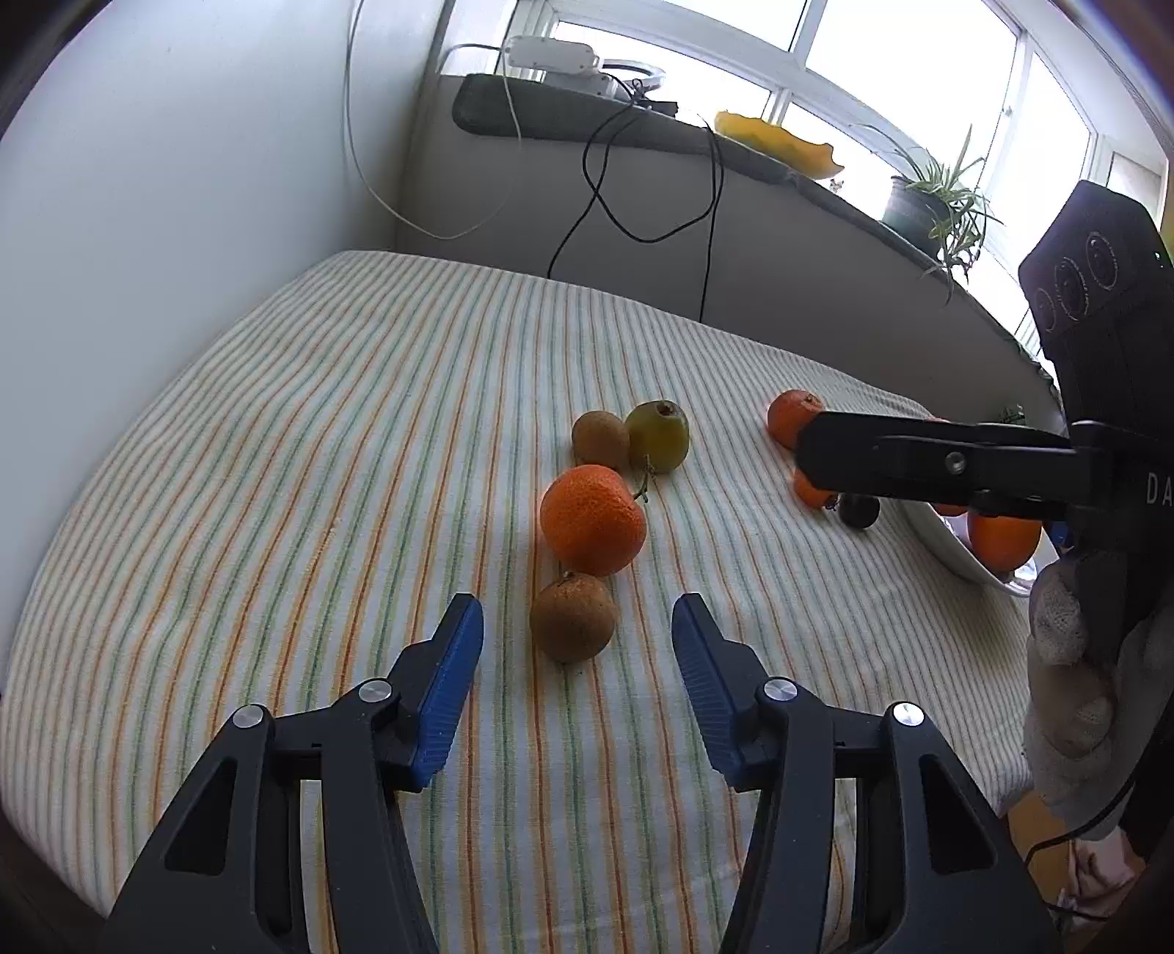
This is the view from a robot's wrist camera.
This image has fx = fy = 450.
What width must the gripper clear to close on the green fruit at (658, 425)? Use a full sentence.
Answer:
In reality, the green fruit at (658, 425) is 28 mm wide.
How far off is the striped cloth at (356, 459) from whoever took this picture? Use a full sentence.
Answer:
The depth of the striped cloth at (356, 459) is 165 mm.
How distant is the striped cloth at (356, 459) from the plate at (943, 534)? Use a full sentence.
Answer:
The distance separating the plate at (943, 534) and the striped cloth at (356, 459) is roughly 311 mm.
